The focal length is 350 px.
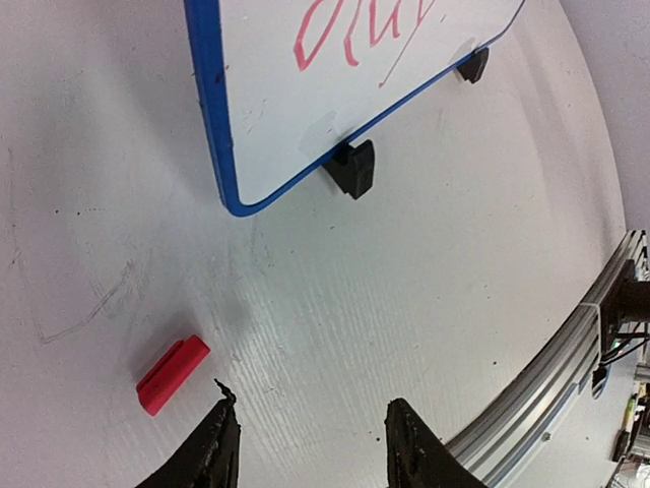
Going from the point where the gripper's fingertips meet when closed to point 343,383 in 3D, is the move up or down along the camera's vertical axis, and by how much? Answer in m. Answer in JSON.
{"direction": "down", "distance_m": 0.029}

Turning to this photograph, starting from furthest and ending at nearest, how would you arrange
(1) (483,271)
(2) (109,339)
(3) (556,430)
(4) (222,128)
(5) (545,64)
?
(5) (545,64)
(3) (556,430)
(1) (483,271)
(2) (109,339)
(4) (222,128)

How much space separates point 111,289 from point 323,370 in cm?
11.4

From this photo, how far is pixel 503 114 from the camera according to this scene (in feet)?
0.871

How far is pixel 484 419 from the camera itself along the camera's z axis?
0.236 metres

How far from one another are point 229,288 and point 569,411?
406 mm

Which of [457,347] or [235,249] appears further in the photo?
[457,347]

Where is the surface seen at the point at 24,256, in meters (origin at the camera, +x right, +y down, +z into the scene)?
(-0.129, 0.008, 0.115)

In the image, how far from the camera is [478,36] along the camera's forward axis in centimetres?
18.5

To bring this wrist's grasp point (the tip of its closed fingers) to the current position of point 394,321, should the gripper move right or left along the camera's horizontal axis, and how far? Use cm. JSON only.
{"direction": "right", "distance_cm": 4.6}

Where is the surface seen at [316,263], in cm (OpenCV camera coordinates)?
(0.0, 1.3, 17.7)

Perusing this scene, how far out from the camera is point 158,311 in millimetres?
142

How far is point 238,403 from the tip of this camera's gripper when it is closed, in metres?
0.078

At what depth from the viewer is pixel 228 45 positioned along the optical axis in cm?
6.2

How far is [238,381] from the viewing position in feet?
0.511

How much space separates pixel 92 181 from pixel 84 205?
0.011m

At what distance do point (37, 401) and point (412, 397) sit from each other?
0.704ft

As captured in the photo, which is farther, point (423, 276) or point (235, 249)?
point (423, 276)

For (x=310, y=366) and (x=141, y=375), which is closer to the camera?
(x=141, y=375)

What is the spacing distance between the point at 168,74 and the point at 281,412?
0.592ft

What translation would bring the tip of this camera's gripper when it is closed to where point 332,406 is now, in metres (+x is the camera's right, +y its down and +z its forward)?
(0.009, 0.042, 0.084)

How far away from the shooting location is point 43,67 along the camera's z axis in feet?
0.387

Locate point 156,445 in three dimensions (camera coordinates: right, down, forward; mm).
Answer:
(-77, 101, 135)

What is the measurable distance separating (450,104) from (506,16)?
0.089 m

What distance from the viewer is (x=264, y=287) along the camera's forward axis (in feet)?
0.540

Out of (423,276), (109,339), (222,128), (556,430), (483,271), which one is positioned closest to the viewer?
(222,128)

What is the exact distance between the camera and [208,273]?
0.503 ft
